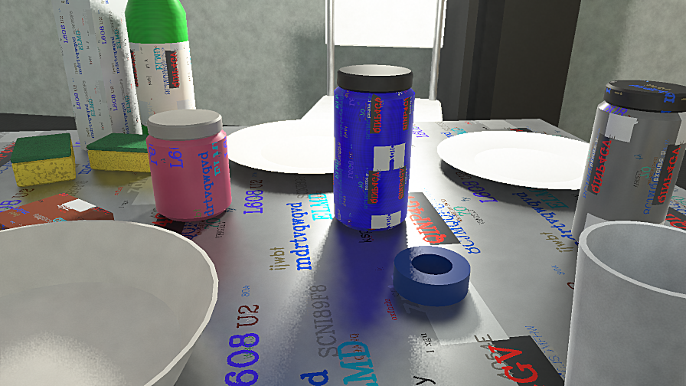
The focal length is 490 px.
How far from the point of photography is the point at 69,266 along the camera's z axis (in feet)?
1.27

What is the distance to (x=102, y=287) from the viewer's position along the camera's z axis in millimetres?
380

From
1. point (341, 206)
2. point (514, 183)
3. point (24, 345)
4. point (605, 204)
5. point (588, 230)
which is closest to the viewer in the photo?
point (588, 230)

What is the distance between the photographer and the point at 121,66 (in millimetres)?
672

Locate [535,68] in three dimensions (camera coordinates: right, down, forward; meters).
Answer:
(0.793, -0.512, 2.034)

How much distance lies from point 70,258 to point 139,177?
0.776 ft

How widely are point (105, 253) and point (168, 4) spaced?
1.232 ft

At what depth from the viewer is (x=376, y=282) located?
398mm

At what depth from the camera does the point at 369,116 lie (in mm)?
432

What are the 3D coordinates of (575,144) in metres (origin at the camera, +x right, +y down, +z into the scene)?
(0.335, -0.070, 0.713)

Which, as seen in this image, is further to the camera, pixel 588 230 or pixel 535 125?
pixel 535 125

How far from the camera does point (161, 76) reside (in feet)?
2.13

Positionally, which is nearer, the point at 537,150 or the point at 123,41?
the point at 123,41

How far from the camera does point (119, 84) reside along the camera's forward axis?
673 millimetres

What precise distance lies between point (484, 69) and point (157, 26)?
1753 mm

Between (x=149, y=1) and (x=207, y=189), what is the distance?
29.2 centimetres

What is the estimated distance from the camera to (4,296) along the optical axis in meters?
0.37
